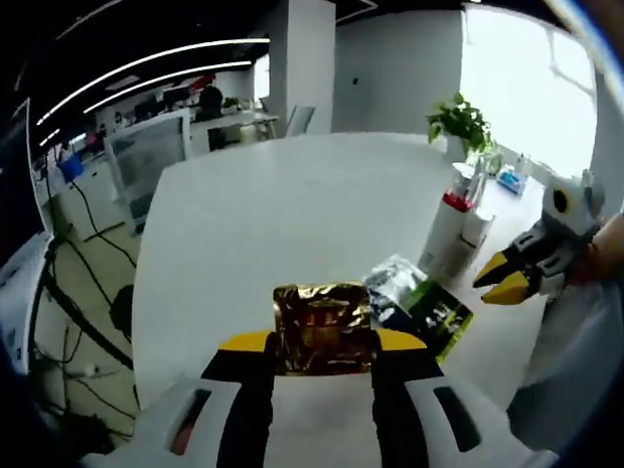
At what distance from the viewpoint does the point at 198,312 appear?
233 millimetres

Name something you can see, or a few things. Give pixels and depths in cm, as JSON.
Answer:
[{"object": "white table", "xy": [264, 225], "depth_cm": 38.4}]

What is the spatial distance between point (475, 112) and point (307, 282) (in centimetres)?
120.8

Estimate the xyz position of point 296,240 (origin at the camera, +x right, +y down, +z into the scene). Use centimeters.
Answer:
(-2.6, 1.0, 35.2)

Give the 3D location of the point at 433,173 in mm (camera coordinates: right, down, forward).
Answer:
(437, -220, 661)

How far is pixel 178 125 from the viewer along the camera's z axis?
2.490 ft

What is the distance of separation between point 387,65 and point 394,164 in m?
2.631

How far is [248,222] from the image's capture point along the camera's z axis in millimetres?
393

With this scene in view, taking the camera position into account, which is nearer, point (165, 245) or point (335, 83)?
point (165, 245)

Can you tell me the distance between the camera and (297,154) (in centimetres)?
76.2

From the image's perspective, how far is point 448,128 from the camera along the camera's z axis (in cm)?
85.5

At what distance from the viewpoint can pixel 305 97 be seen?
7.909 feet

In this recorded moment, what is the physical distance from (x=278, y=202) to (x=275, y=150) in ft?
1.544

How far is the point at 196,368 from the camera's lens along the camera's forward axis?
0.566 feet

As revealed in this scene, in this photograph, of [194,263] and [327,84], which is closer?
[194,263]

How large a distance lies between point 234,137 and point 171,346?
3.610 meters

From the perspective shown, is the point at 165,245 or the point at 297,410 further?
the point at 165,245

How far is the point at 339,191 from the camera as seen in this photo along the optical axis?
0.498 m
